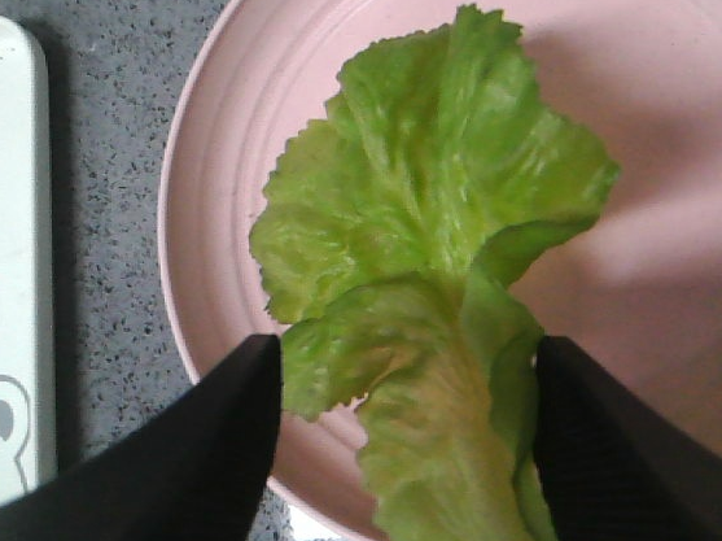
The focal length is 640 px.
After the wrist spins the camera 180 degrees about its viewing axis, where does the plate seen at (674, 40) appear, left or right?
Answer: left
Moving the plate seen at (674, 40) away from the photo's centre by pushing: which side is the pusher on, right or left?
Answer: left
